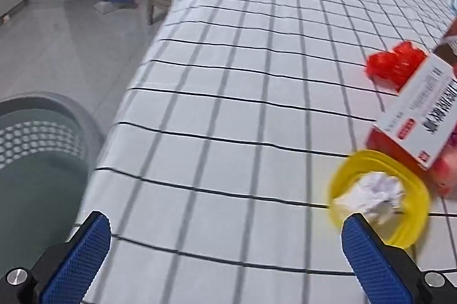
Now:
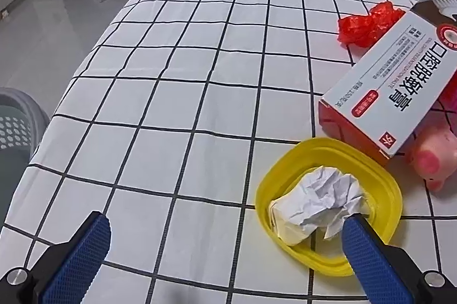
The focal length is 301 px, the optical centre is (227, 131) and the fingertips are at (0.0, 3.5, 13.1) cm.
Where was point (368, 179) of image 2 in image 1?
[404, 183]
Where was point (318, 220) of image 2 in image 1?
[378, 209]
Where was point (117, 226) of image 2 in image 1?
[206, 223]
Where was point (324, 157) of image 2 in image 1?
[369, 165]
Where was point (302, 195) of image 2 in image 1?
[362, 192]
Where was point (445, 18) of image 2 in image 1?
out of view
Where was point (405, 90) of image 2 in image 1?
[433, 118]
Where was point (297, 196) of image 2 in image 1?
[358, 193]
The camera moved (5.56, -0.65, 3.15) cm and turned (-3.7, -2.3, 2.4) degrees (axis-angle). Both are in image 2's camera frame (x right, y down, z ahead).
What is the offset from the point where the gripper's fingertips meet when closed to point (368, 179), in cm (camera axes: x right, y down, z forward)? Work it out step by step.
In image 1: (404, 183)
Lens distortion: too large to triangulate
Depth: about 15.3 cm
Right of the camera: about 7.8 cm
Down from the camera: about 2.7 cm
Offset = (right, down, depth) - fingertips = (7.8, 2.7, 15.3) - (0.0, 3.5, 13.1) = (7.8, -0.8, 2.2) cm
Would closing now pinch that exact spot? no
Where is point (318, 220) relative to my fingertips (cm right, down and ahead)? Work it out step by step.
In image 1: (378, 209)
Lens distortion: too large to triangulate
Depth: about 13.0 cm
Right of the camera: about 4.2 cm
Down from the camera: about 4.1 cm
Offset = (right, down, depth) - fingertips = (4.2, 4.1, 13.0) - (0.0, 3.5, 13.1) = (4.2, 0.6, -0.1) cm
Would closing now pinch that exact spot? maybe
